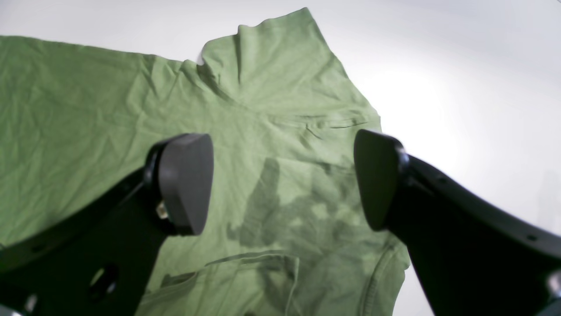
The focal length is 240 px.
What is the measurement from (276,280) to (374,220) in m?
0.203

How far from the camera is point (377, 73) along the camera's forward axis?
340mm

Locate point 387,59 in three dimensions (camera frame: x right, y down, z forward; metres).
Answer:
(0.154, -0.143, 0.347)

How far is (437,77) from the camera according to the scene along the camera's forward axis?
34.4 centimetres

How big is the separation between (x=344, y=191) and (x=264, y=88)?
17.1 cm

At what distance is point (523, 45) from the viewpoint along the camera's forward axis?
373mm

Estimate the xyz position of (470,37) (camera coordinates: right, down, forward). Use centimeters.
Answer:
(29.7, -19.0, 37.3)

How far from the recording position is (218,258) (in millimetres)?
262

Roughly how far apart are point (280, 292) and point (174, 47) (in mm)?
343

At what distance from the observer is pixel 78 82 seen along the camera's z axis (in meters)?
0.313

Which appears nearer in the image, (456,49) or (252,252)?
(252,252)

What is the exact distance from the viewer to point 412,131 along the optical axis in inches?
12.41

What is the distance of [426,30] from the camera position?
37.1cm

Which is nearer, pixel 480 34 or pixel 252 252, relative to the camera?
pixel 252 252

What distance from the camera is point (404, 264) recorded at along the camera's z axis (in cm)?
26.3

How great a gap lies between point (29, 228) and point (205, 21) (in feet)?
1.121

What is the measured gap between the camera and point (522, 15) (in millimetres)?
396

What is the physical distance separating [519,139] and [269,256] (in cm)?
36.1

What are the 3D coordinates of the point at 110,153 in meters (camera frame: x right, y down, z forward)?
(-0.209, -0.006, 0.293)

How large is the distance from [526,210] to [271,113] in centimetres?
33.5
